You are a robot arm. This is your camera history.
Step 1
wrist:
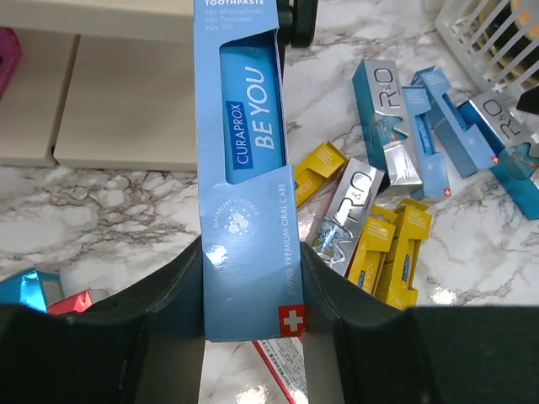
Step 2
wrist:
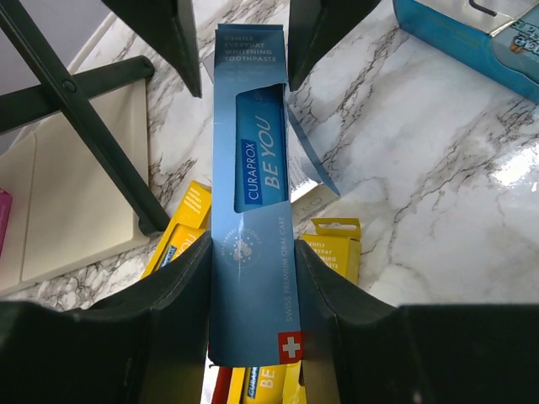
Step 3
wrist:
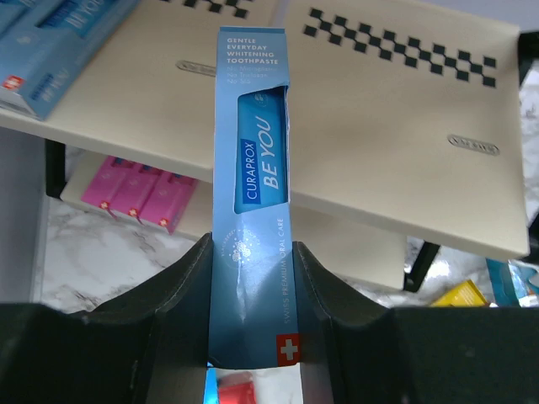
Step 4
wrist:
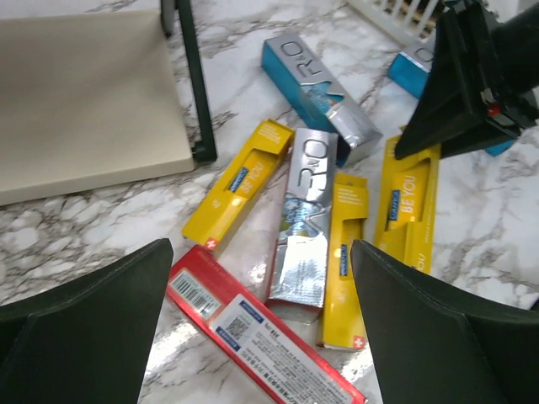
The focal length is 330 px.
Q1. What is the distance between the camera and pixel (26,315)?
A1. approximately 7.1 cm

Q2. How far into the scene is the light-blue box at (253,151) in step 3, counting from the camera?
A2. approximately 14.7 cm

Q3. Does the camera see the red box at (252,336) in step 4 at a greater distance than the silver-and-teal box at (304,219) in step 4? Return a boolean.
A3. false

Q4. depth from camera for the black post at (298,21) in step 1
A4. approximately 20.9 cm

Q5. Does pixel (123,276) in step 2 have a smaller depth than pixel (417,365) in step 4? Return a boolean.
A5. false

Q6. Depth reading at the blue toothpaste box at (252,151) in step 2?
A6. approximately 14.5 cm

